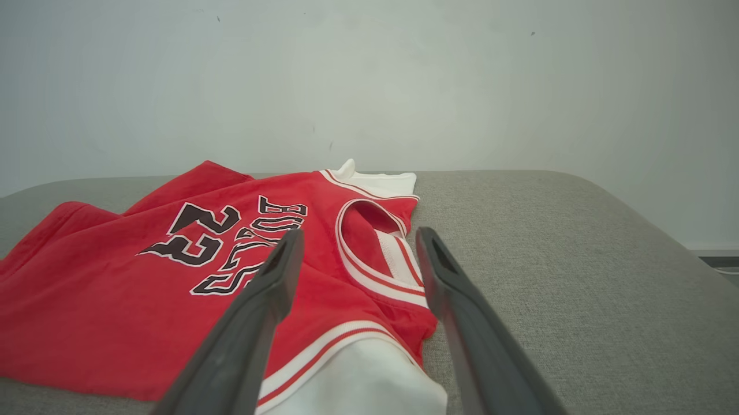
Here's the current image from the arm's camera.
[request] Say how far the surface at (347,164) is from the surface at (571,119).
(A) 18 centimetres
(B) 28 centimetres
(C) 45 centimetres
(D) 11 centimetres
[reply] (C)
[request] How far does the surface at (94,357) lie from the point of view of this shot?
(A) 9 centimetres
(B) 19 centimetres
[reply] (B)
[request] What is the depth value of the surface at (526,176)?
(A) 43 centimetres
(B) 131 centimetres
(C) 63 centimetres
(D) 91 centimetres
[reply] (A)
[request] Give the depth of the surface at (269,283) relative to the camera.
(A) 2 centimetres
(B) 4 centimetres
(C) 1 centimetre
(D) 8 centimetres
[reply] (D)
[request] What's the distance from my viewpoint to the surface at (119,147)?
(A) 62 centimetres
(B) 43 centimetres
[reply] (A)
